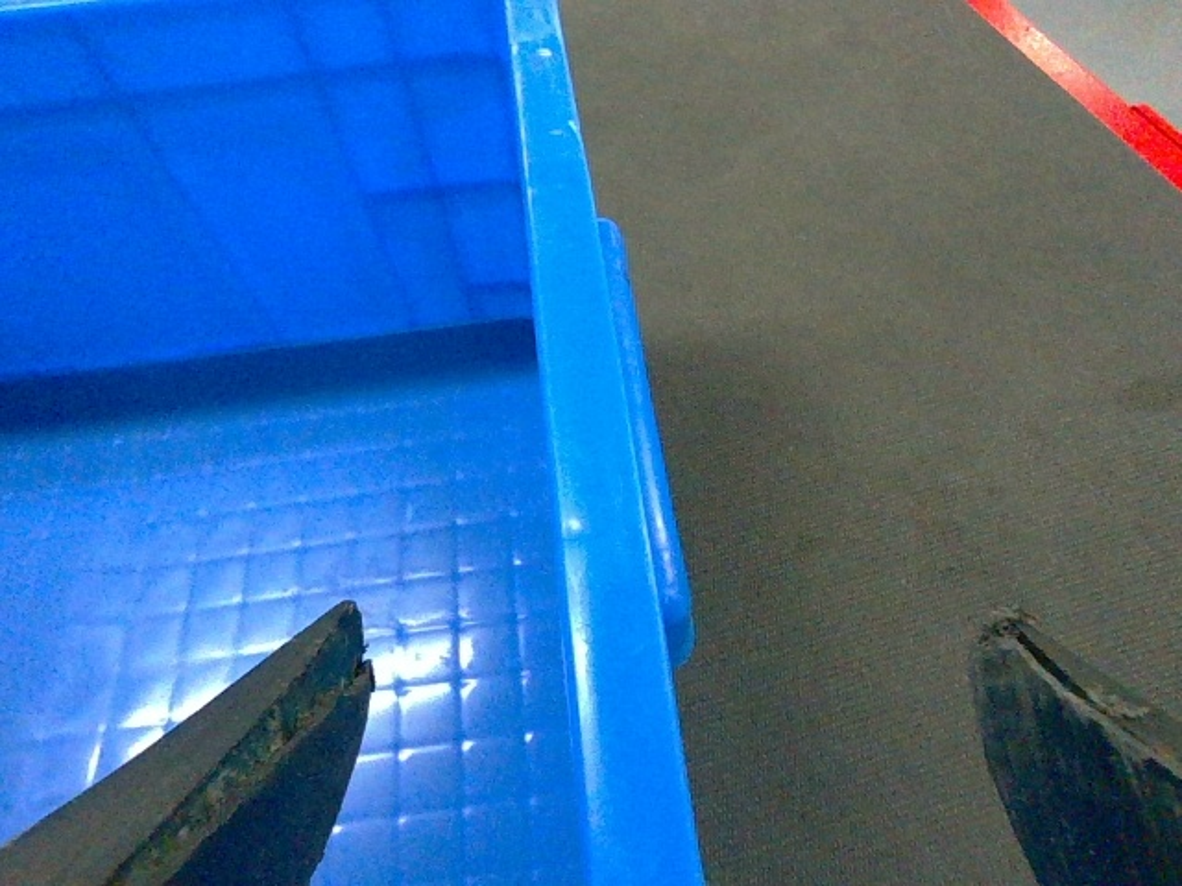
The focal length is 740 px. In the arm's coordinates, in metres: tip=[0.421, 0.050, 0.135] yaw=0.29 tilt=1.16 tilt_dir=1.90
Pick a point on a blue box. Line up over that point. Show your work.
Blue box: at (322, 359)
Going straight down, the gripper lands at: (673, 659)
Gap right in the image ≈ -0.160 m
Gap up in the image ≈ 0.202 m
Image right, in the arm's axes = (cos(yaw), sin(yaw)) = (cos(0.29), sin(0.29)) = (0.958, 0.286)
Image up, in the arm's axes = (-sin(yaw), cos(yaw)) = (-0.286, 0.958)
Move = gap right * image right + gap up * image up = -0.160 * (0.958, 0.286) + 0.202 * (-0.286, 0.958) = (-0.211, 0.148) m
Target = tip + move = (0.421, 0.050) + (-0.211, 0.148) = (0.210, 0.198) m
Distance to move = sqrt((-0.211)^2 + 0.148^2) = 0.258 m
Lined up already (within 0.02 m)? 0.258 >= 0.02, so no
